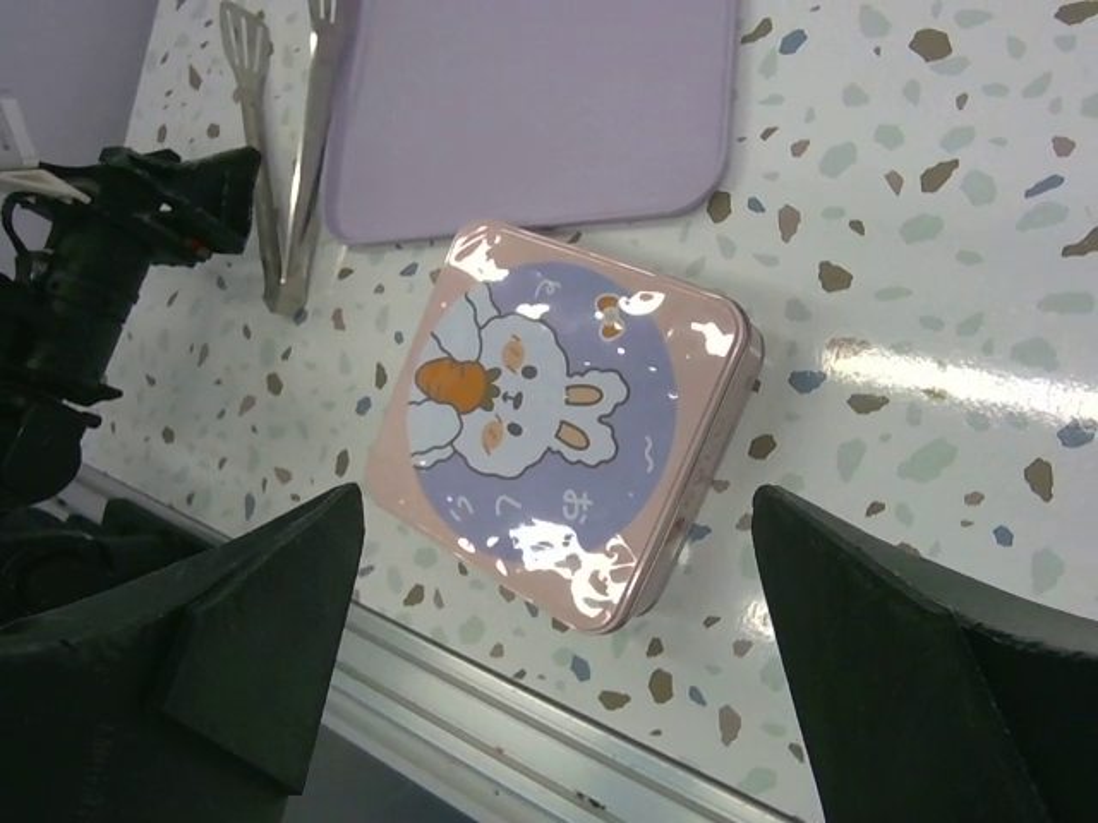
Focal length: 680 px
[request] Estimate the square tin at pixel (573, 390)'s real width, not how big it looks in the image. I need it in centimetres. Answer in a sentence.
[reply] I'd say 18.8cm.
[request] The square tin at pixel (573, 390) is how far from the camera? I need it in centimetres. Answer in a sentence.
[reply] The camera is 35.0cm from the square tin at pixel (573, 390).
